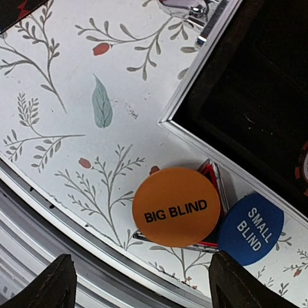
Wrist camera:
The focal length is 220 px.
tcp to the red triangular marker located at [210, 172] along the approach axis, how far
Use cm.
~3.9 cm.

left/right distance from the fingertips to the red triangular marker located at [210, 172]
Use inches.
1.5 in right.

